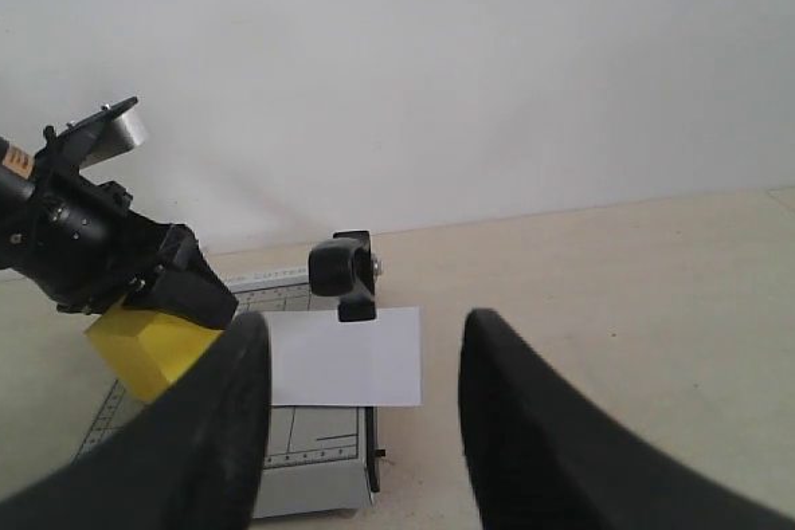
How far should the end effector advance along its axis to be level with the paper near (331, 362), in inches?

11.1 inches.

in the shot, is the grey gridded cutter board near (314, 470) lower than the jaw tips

Yes.

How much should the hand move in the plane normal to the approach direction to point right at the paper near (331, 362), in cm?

Left 2.2 centimeters and down 20.6 centimeters.

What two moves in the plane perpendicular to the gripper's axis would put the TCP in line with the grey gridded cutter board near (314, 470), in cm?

Left 2.7 centimeters and down 20.8 centimeters.

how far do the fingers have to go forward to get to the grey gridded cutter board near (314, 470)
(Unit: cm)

18.8 centimeters.

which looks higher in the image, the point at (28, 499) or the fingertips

The fingertips.

